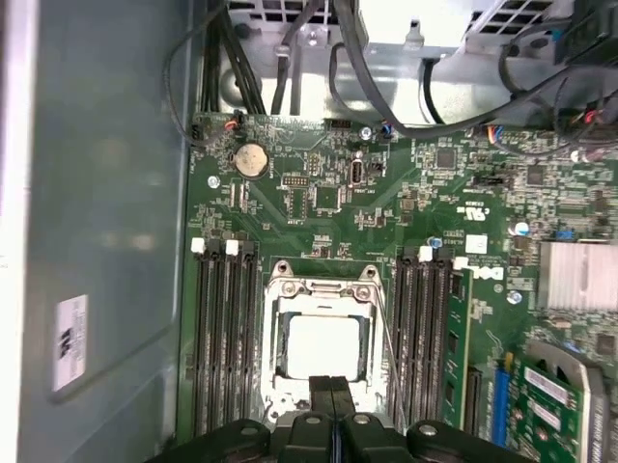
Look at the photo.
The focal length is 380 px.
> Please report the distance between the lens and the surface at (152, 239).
7.8in
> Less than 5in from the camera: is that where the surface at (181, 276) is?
no
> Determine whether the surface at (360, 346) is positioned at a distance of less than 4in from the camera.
no
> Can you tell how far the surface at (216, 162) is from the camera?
9.6in
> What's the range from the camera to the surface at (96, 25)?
5.2in
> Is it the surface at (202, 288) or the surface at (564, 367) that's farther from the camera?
the surface at (202, 288)
